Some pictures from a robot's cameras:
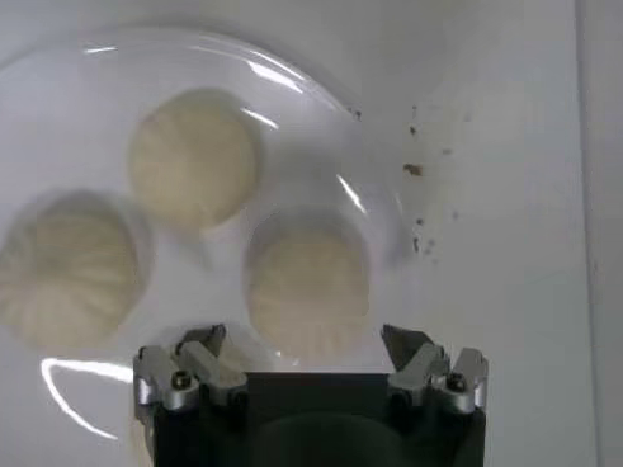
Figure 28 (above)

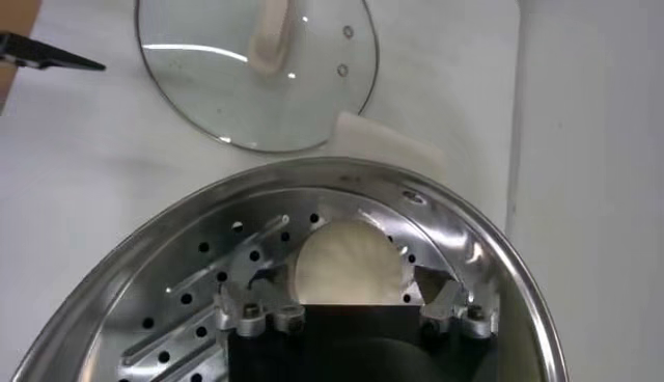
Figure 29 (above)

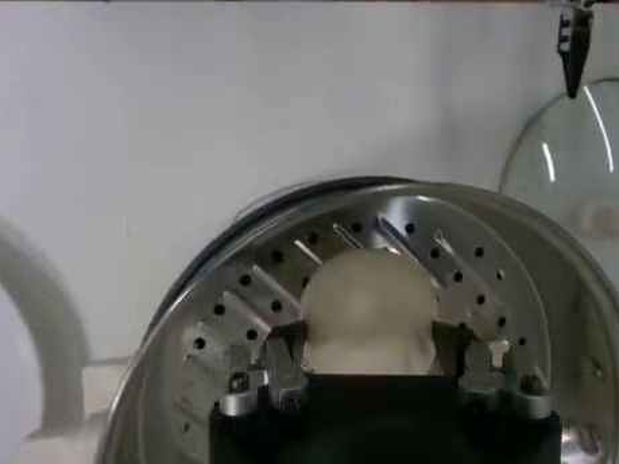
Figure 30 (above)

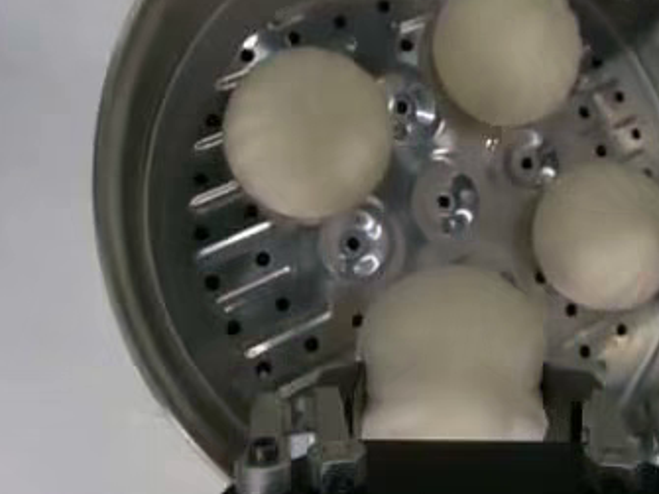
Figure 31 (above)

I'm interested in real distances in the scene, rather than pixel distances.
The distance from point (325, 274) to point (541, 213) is 11.1 cm.
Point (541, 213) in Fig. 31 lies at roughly 30.7 cm from the camera.
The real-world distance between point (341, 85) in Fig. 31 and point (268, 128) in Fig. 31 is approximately 3.7 cm.
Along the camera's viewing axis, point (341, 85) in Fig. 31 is 28.0 cm out.
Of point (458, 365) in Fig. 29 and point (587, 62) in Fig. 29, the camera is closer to point (458, 365) in Fig. 29.
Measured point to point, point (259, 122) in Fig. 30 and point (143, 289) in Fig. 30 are 17.5 cm apart.
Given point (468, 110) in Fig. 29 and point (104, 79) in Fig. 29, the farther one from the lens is point (468, 110) in Fig. 29.
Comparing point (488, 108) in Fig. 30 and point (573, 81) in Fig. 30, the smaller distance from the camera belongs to point (573, 81) in Fig. 30.
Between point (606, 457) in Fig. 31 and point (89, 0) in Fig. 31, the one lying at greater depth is point (89, 0) in Fig. 31.
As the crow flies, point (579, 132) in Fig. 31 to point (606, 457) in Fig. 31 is 21.5 cm.
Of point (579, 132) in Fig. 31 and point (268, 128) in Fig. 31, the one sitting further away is point (579, 132) in Fig. 31.
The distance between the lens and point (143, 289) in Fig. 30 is 39.1 cm.
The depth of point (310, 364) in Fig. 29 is 12.6 cm.
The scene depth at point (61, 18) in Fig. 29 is 35.5 cm.
